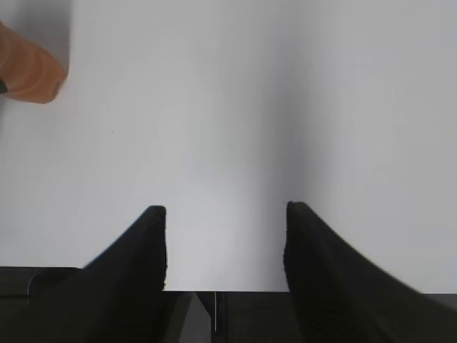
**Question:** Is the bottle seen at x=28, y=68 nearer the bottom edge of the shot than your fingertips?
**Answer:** no

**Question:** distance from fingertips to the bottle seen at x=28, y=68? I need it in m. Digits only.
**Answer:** 0.290

